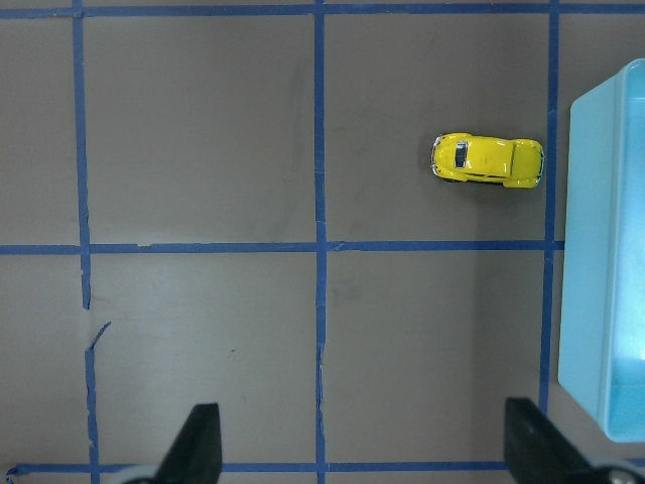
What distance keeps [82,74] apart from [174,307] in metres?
0.255

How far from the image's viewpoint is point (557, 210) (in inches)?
19.01

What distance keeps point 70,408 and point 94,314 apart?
0.353 feet

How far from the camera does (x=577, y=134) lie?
1.465 ft

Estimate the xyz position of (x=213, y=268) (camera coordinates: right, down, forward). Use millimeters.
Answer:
(-120, 31, 486)

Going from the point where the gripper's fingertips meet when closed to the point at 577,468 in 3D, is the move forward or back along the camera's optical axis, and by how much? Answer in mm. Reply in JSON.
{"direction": "back", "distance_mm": 51}

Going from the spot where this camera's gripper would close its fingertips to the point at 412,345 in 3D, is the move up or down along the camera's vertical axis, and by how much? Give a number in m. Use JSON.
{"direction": "down", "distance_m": 0.053}

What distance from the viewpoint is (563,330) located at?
18.87 inches

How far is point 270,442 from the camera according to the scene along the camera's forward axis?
0.500 meters

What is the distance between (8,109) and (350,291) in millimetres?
396

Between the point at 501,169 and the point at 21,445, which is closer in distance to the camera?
the point at 501,169

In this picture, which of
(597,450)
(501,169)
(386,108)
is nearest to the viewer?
(501,169)

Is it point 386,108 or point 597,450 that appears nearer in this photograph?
point 386,108

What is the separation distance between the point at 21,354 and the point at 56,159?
8.25 inches

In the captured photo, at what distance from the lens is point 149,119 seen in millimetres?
473

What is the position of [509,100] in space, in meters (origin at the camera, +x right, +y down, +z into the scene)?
(0.185, -0.141, 0.475)

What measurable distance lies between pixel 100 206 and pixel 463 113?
1.262 ft

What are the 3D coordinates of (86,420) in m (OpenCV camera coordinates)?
(-0.260, 0.195, 0.498)

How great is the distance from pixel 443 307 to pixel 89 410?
0.394 m

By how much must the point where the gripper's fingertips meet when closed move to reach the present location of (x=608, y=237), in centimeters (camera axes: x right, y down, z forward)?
(22.9, -6.1, 23.9)

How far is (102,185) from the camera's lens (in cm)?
47.8

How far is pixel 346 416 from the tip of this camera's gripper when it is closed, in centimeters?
36.3

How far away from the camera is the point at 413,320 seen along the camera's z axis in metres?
0.491

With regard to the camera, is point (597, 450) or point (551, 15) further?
point (597, 450)

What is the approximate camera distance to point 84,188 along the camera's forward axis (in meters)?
0.478

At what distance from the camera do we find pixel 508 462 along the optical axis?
14.3 centimetres

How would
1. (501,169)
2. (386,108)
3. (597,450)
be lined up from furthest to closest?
1. (597,450)
2. (386,108)
3. (501,169)
